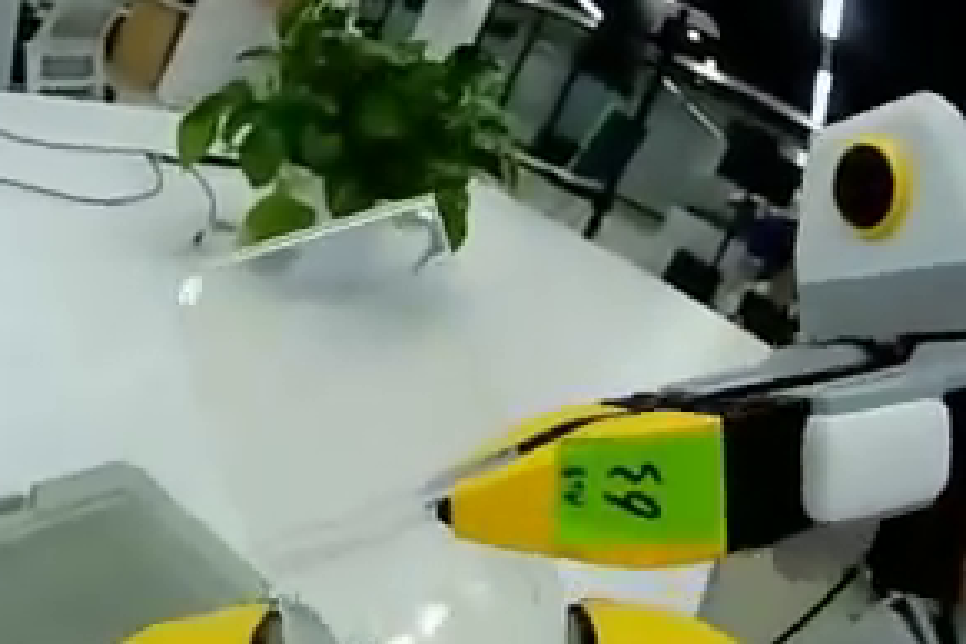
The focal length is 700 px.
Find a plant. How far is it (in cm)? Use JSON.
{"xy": [353, 121], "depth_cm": 65.3}
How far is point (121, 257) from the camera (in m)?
0.635
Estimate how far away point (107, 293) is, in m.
0.563
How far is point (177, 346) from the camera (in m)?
0.536
